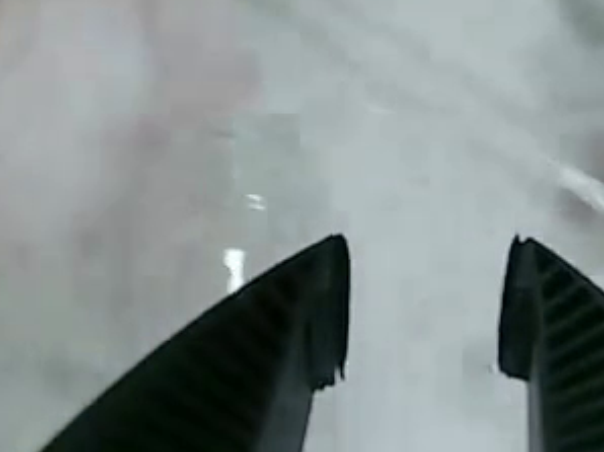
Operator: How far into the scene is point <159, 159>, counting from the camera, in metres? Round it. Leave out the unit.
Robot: 0.19
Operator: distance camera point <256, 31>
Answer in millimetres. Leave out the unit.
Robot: 181
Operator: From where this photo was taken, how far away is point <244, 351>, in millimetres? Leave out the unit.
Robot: 116
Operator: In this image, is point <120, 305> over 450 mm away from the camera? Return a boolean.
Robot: False
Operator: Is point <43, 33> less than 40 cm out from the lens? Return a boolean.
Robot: True
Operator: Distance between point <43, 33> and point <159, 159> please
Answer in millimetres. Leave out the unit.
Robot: 32
